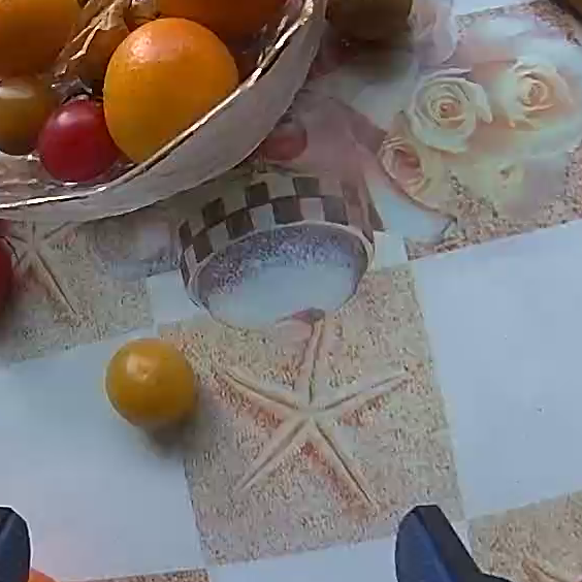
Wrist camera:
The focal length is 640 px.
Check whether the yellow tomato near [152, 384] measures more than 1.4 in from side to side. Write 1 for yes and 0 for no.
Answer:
0
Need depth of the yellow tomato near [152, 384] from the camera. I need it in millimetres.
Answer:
about 144 mm
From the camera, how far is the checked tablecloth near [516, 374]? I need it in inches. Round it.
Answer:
about 5 in
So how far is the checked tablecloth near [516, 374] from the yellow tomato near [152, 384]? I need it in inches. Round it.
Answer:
about 3 in
